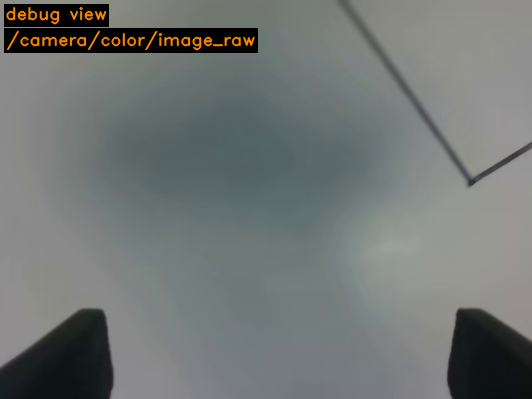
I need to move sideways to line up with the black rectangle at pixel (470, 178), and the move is 11.8 cm right.
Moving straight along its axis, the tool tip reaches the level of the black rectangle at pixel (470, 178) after 14.6 cm.
